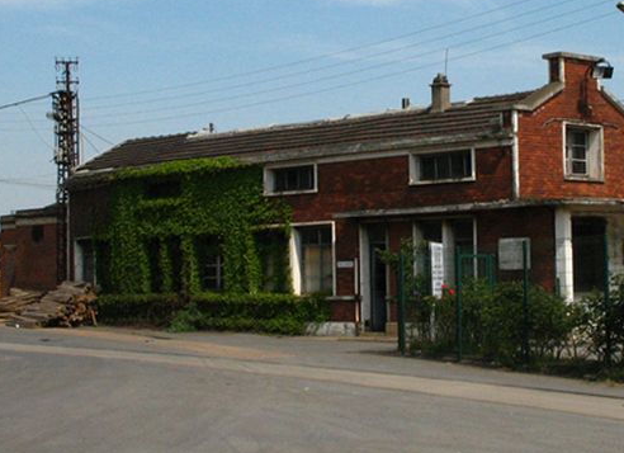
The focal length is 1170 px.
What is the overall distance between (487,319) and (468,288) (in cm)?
126

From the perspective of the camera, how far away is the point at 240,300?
35.8 meters

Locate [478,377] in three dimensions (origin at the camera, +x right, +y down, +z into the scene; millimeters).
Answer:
(2872, 2600, 20018)

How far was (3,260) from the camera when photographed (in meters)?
45.9

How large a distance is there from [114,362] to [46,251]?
70.7 feet

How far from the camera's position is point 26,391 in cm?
1807

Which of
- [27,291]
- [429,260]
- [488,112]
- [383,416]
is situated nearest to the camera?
[383,416]

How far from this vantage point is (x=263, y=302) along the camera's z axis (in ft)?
115

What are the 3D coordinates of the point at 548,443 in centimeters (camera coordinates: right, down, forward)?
(251, 231, 1233)

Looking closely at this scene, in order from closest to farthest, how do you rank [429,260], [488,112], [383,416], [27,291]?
[383,416], [429,260], [488,112], [27,291]

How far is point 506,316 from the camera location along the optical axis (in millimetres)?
21230

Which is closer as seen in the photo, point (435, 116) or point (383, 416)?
point (383, 416)

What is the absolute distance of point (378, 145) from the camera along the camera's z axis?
3311cm

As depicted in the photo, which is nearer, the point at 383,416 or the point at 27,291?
the point at 383,416

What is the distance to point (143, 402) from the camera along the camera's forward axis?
16.3 m

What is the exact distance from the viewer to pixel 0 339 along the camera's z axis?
32.0 metres

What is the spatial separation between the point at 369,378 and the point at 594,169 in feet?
50.4

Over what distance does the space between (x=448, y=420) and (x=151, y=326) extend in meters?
24.5

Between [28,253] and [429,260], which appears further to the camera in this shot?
[28,253]

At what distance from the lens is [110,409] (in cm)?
1566

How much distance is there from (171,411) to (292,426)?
2230 millimetres

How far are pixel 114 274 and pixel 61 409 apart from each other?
24.6 metres

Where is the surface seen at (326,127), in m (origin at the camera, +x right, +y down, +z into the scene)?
(0.46, -3.11, 36.64)
